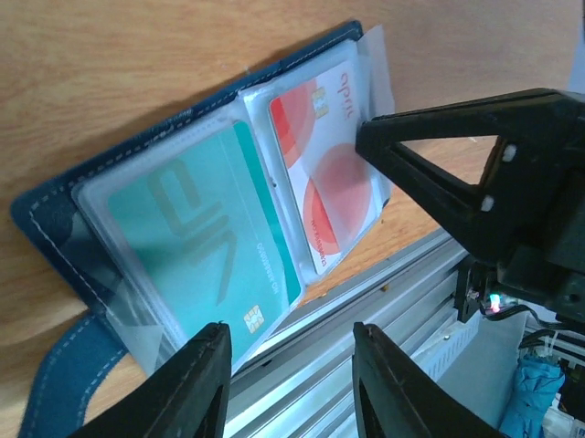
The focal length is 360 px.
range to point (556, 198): 12.4 centimetres
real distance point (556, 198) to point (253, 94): 11.3 centimetres
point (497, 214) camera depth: 13.7 centimetres
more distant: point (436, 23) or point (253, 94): point (436, 23)
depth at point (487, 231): 14.1 centimetres
